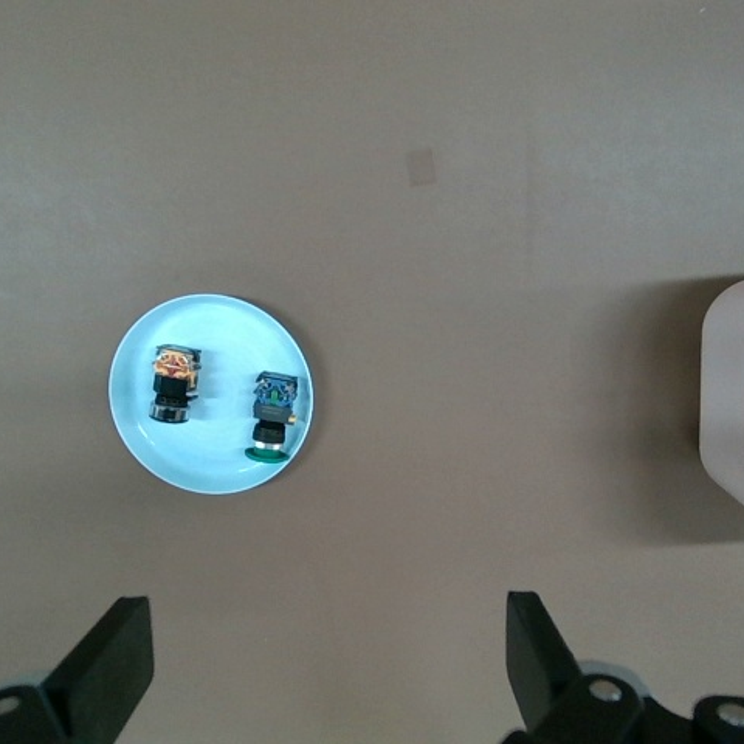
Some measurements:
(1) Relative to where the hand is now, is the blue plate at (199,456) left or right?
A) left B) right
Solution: A)
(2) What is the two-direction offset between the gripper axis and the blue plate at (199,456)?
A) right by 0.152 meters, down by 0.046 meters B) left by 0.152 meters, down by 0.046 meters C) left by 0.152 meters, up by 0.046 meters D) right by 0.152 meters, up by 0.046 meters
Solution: B)
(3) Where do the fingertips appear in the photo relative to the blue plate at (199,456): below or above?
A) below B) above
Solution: A)
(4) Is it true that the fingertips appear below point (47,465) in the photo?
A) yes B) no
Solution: A)
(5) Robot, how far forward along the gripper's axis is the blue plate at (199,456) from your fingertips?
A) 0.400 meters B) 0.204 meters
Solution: A)
